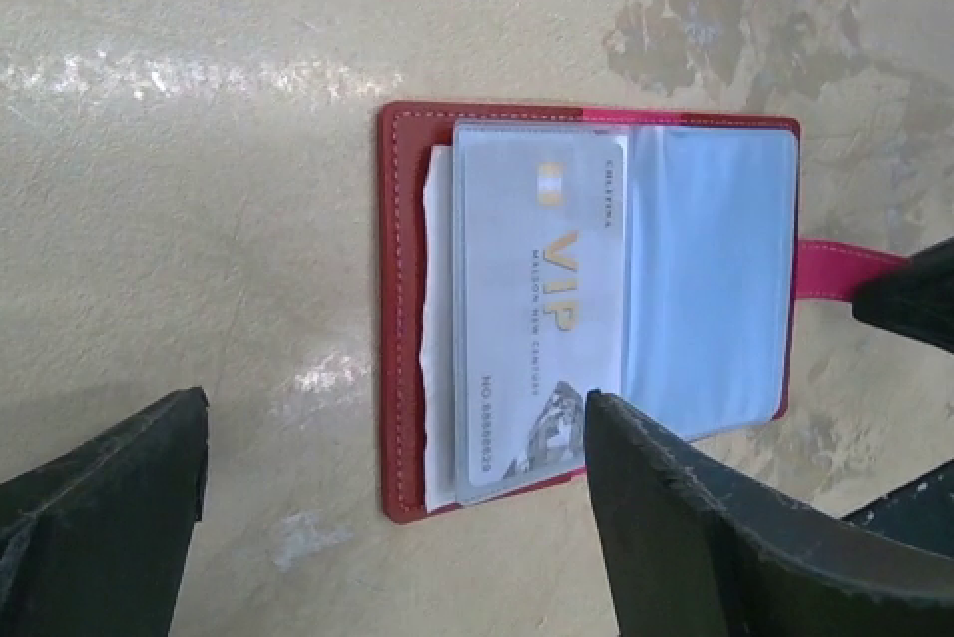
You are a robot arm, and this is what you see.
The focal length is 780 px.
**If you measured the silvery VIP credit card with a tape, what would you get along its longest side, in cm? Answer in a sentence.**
The longest measurement of the silvery VIP credit card is around 9.3 cm.

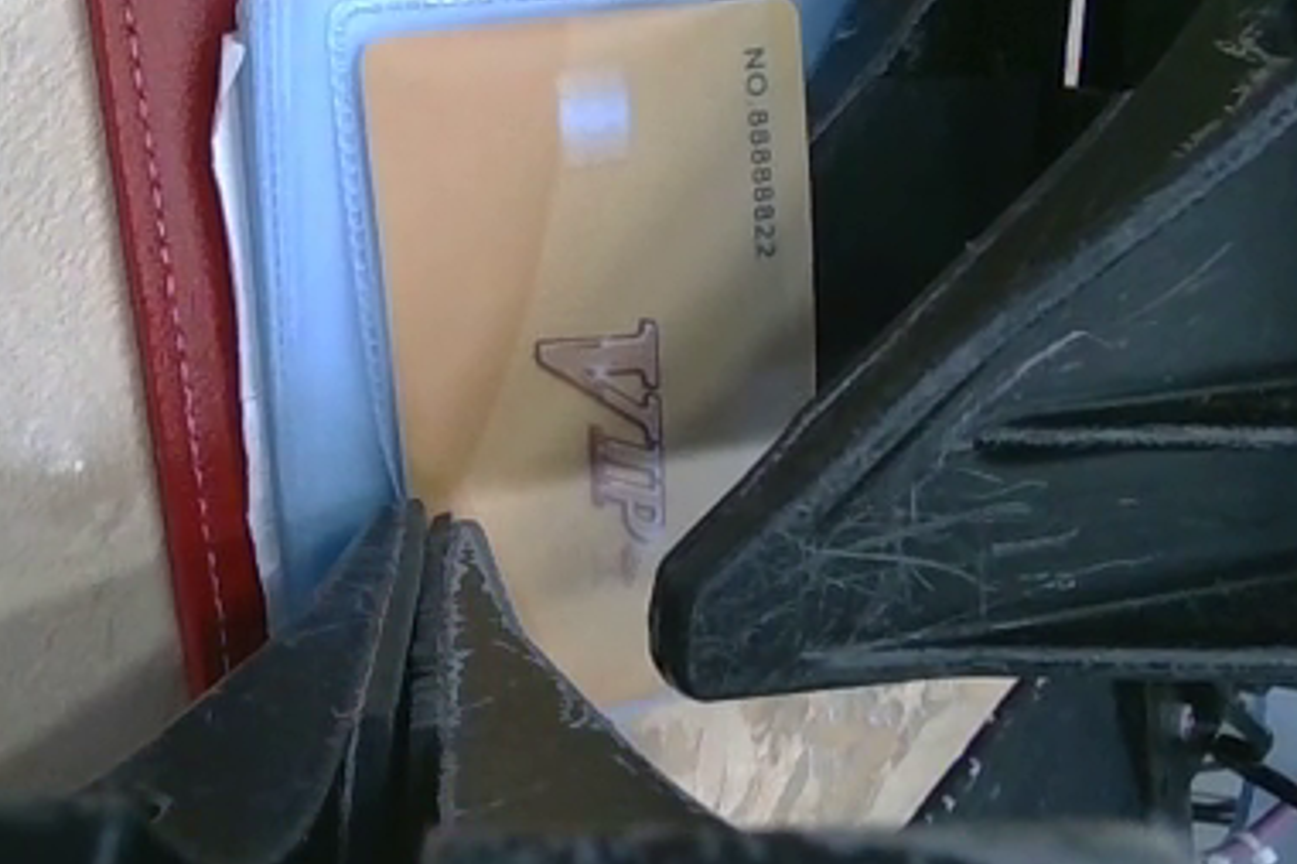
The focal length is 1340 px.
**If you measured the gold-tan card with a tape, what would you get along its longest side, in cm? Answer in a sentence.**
The longest measurement of the gold-tan card is around 8.4 cm.

